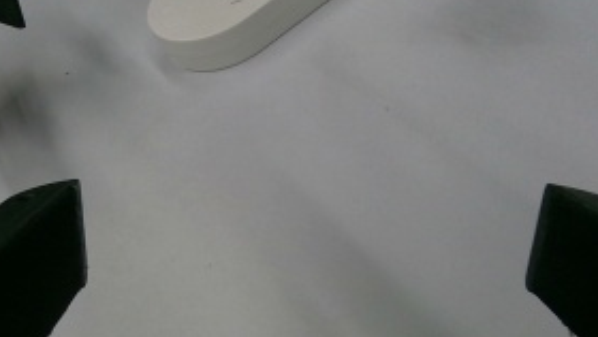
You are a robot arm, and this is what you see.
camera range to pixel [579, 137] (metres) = 0.220
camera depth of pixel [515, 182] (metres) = 0.217
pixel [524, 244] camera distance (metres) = 0.201
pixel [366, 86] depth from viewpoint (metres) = 0.272
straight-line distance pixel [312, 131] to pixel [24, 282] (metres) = 0.204
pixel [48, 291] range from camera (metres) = 0.077
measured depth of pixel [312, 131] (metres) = 0.264
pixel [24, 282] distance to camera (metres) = 0.070
